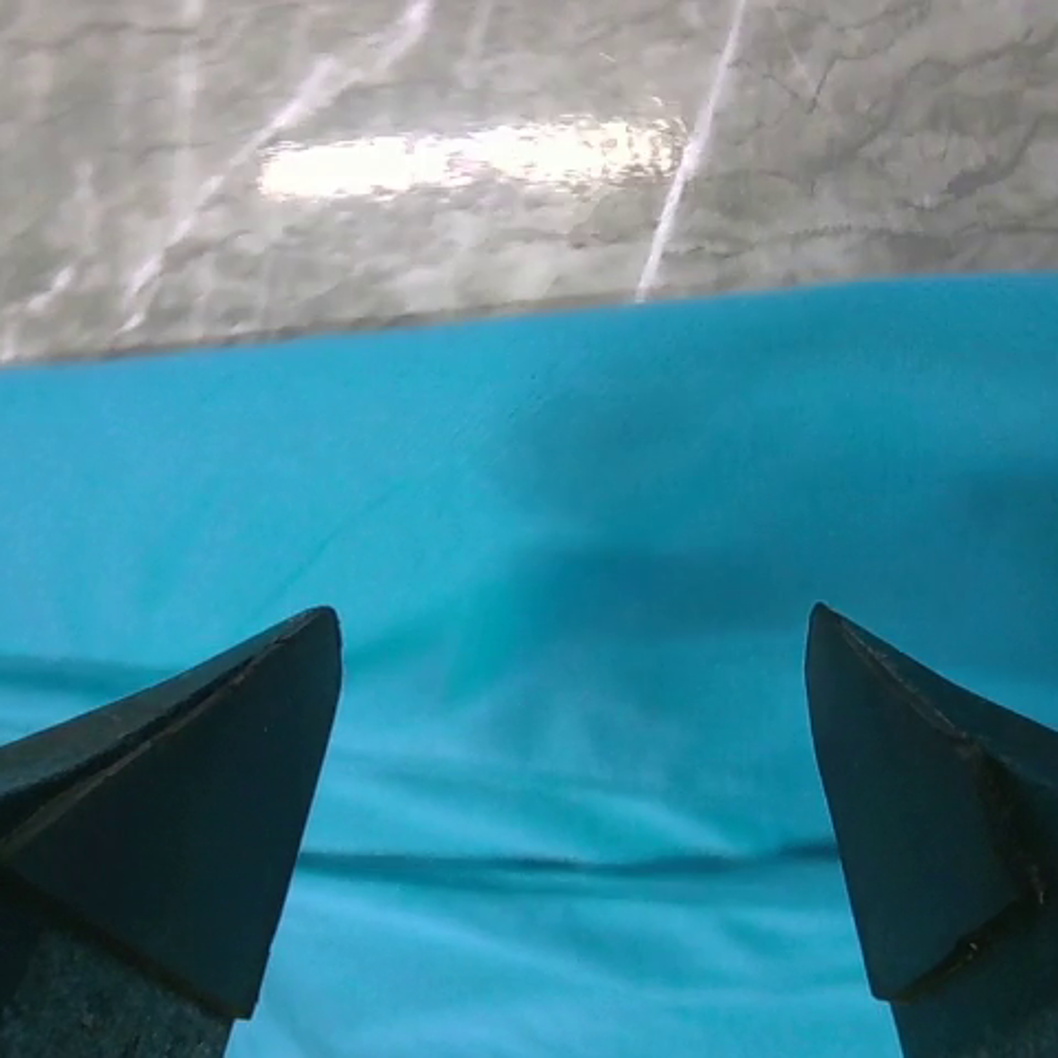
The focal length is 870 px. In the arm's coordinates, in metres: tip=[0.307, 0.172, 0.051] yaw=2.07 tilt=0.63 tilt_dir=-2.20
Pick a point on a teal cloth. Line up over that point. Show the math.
Teal cloth: at (574, 527)
Where the gripper would land: (629, 558)
Offset right in the image ≈ -0.013 m
Offset up in the image ≈ 0.006 m
Image right, in the arm's axes = (cos(yaw), sin(yaw)) = (cos(2.07), sin(2.07)) = (-0.479, 0.878)
Image up, in the arm's axes = (-sin(yaw), cos(yaw)) = (-0.878, -0.479)
Move = offset right × image right + offset up × image up = -0.013 × (-0.479, 0.878) + 0.006 × (-0.878, -0.479) = (0.001, -0.014) m
New position = tip + move = (0.307, 0.172) + (0.001, -0.014) = (0.308, 0.158) m
Length of the move = √(0.001² + (-0.014)²) = 0.014 m
Lined up before moving (within 0.02 m)? 0.014 < 0.02, so yes
